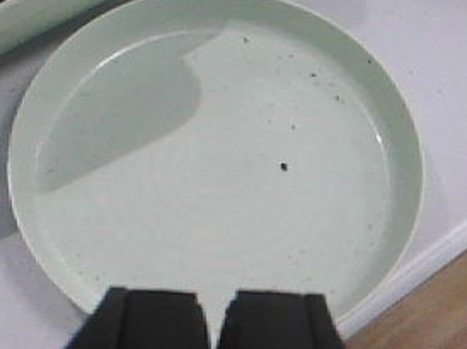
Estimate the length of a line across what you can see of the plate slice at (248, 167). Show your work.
Actual size: about 18.4 cm
Edges: (15, 121), (420, 202)
Apparent size = sqrt((420 - 15)^2 + (202 - 121)^2) = 413 px
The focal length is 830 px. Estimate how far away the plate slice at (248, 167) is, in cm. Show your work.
Depth = focal length * actual size / apparent size = 830 * 18.4 / 413 = 37.0 cm
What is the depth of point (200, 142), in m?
0.391
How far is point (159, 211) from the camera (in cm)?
37.3
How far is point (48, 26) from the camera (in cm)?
38.9
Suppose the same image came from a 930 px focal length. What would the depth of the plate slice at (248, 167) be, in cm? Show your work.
Depth = focal length * actual size / apparent size = 930 * 18.4 / 413 = 41.4 cm
